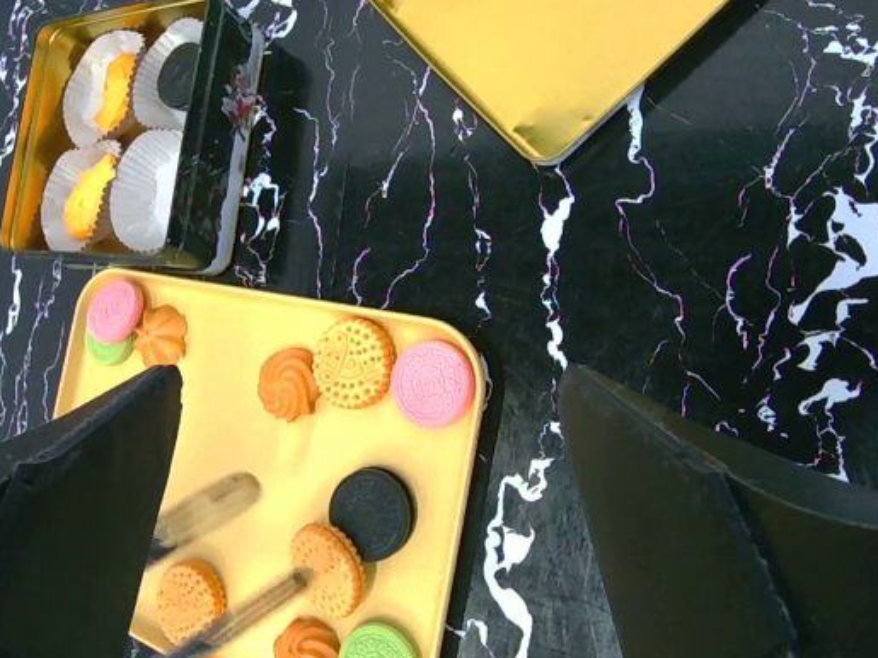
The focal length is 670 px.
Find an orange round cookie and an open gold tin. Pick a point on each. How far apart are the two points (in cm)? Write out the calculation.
Orange round cookie: pixel (333, 565), depth ≈ 33.4 cm
Open gold tin: pixel (24, 167), depth ≈ 47.5 cm
Difference across the image ≈ 32.3 cm
Depth difference = 47.5 - 33.4 = 14.1 cm
Total distance = √(difference across the image² + depth difference²) = √(32.3² + 14.1²) = 35.2 cm
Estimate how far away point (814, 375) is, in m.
0.270
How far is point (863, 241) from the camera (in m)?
0.268
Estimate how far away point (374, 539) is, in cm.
33.4
